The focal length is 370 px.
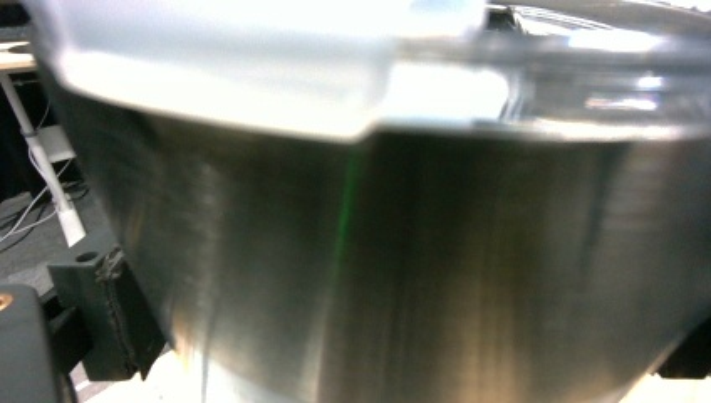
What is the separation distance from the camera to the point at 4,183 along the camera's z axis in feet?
5.250

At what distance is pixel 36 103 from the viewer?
1.468 metres

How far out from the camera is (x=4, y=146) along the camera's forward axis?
1.535 meters

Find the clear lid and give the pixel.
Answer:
(252, 68)

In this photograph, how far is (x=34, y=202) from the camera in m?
1.634

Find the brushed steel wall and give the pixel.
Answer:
(420,269)

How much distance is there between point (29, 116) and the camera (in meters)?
1.444
